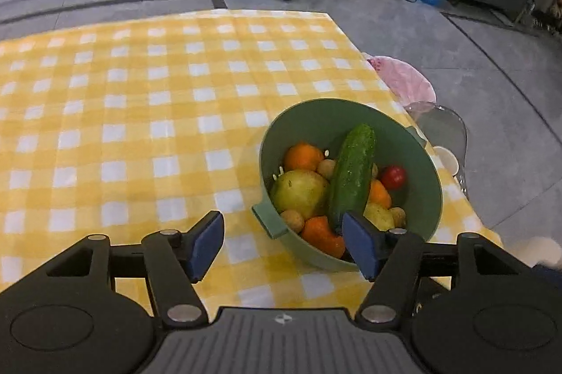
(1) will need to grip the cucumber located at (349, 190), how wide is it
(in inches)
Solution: 1.3 inches
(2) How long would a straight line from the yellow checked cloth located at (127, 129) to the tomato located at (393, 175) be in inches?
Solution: 12.5 inches
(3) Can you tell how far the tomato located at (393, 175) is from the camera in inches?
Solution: 14.0 inches
